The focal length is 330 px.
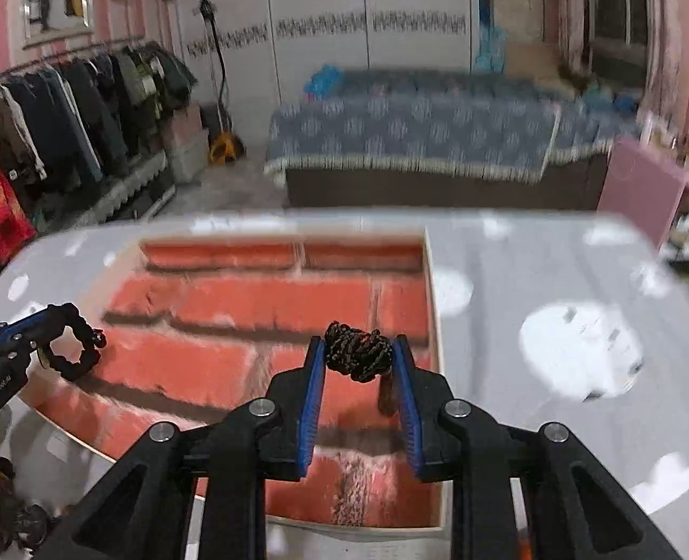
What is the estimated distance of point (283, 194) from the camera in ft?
7.178

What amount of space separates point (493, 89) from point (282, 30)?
2.047 m

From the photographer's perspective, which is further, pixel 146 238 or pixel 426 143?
pixel 426 143

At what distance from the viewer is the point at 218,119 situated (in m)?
2.754

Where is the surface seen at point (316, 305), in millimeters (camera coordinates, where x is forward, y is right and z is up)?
(274, -23, -21)

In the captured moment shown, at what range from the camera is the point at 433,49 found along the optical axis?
2522 millimetres

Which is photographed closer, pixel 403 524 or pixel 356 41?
pixel 403 524

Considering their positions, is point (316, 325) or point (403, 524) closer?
point (403, 524)

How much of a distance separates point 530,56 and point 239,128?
313.6 centimetres

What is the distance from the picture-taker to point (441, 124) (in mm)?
1215

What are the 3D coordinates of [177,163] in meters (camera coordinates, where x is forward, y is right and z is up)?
(2.416, -1.419, 0.967)

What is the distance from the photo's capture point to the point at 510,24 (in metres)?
2.242

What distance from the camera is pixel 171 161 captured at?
2.401 m

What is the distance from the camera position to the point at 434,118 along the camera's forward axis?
120.0 centimetres

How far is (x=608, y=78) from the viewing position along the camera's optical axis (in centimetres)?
177.1

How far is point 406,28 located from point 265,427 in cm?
340.1

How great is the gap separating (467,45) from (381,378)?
11.219 ft
